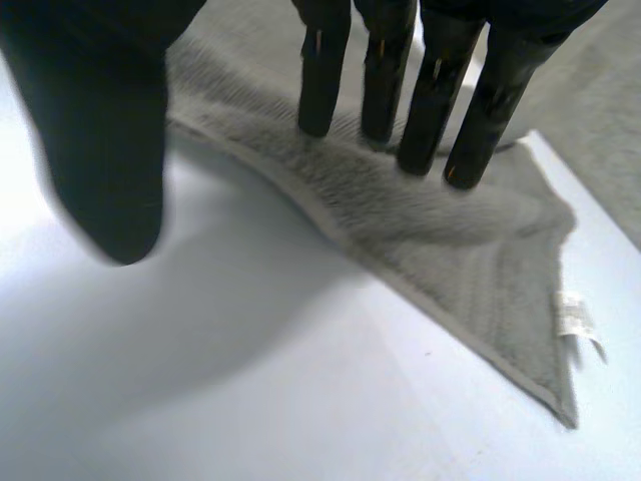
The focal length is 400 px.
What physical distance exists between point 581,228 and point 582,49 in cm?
26.1

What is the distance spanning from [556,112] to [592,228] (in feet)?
0.624

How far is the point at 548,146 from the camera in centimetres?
59.7

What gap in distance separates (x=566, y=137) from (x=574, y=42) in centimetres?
13.2

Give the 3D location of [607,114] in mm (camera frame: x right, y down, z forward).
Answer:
(406, -171, 546)

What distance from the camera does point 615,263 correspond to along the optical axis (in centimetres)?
49.7

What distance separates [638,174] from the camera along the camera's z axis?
0.536 metres

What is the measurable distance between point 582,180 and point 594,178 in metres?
0.015

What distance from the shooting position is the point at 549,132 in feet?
1.966

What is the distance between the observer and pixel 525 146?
0.552 m

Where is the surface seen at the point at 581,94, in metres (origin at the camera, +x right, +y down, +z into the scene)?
(0.381, -0.205, 0.563)

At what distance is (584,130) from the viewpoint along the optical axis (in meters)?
0.568

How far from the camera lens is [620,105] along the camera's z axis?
53.5cm

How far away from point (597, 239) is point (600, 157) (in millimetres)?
137

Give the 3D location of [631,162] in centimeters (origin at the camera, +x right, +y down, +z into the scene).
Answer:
(43.4, -10.3, 53.9)

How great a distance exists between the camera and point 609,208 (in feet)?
1.850

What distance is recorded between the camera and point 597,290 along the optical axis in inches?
17.63
